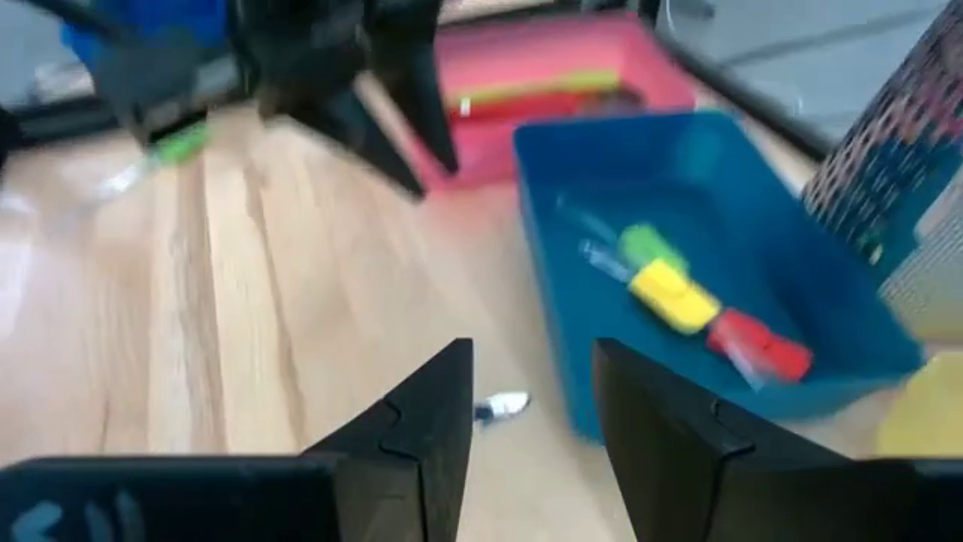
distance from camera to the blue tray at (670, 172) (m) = 0.448
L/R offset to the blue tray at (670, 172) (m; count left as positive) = -0.160
